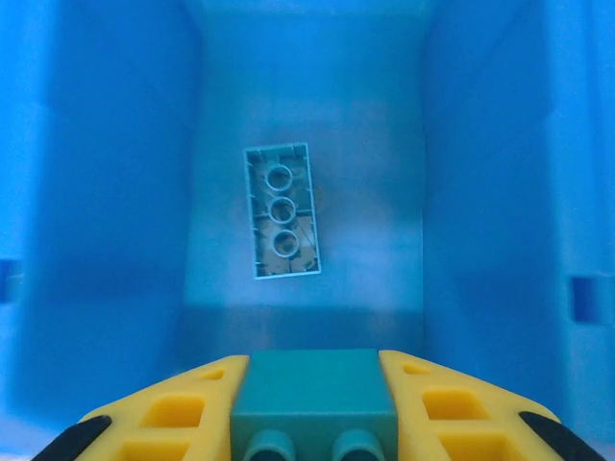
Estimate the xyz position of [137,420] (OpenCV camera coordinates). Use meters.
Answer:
(-0.029, 0.032, 0.063)

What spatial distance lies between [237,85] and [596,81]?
0.170 m

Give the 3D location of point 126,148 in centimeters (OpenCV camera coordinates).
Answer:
(-6.9, -3.1, 14.0)

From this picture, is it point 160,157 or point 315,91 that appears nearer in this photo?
point 160,157

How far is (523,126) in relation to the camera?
0.347 feet

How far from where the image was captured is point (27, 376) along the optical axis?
0.095 meters

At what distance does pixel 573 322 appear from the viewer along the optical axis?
86mm

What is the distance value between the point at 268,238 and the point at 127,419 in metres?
0.130

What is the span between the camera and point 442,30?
0.179 m

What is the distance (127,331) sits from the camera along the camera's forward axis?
142 mm

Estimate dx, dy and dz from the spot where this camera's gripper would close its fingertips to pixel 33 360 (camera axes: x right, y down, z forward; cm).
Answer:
(-7.3, -0.2, 0.4)

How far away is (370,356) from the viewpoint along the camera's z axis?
3.28 inches

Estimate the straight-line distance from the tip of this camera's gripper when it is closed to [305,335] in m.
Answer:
0.102

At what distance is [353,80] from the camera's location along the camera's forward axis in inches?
8.31

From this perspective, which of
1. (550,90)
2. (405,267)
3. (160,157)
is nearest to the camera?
(550,90)

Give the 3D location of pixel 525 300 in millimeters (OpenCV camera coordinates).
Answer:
(59, 19, 102)

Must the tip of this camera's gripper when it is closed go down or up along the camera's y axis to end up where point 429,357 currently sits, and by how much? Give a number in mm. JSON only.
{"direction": "down", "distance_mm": 27}

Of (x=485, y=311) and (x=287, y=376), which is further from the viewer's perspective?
(x=485, y=311)

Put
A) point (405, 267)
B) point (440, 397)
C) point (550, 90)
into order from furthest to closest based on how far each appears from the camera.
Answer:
point (405, 267) > point (550, 90) > point (440, 397)

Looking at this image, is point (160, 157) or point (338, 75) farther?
point (338, 75)

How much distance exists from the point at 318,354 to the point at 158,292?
0.107 metres

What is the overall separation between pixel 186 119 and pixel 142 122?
0.049 m

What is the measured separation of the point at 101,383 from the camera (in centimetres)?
12.6

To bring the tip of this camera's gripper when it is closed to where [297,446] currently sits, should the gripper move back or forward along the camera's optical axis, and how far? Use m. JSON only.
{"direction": "back", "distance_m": 0.026}

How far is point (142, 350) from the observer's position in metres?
0.154

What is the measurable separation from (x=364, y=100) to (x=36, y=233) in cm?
16.9
